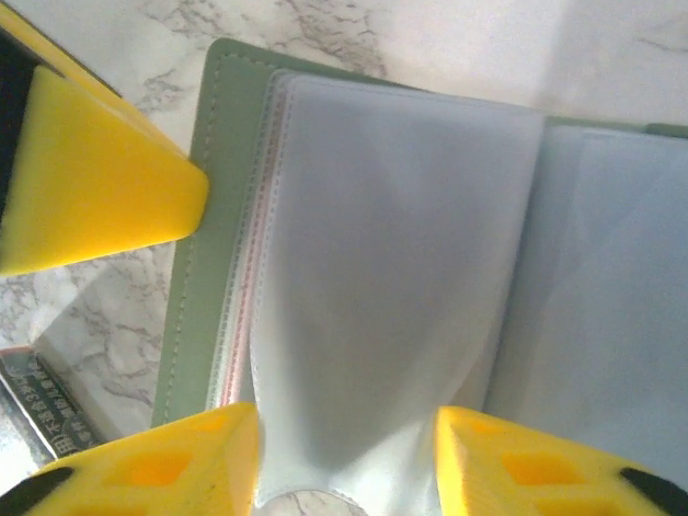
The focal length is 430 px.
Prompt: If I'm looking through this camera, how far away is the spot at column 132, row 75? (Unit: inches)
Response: Its depth is about 6.1 in.

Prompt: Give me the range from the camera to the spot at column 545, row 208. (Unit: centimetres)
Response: Approximately 9.2 cm.

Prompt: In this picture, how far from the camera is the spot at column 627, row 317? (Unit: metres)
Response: 0.090 m or so.

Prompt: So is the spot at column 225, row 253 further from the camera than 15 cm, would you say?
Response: no

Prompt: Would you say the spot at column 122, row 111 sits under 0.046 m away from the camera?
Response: no

